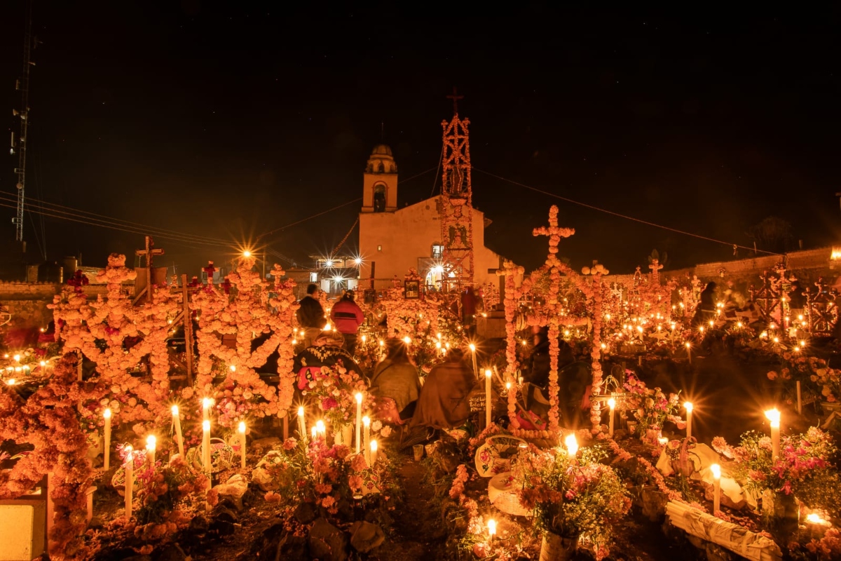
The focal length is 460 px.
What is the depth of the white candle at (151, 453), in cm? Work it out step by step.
Edges: (152, 434), (150, 467)
Real size ≈ 33.8 cm
Apparent size = √((152 − 150)² + (467 − 434)²) = 33 px
Depth = focal length × real size / apparent size = 460 × 33.8 / 33 = 471.2 cm
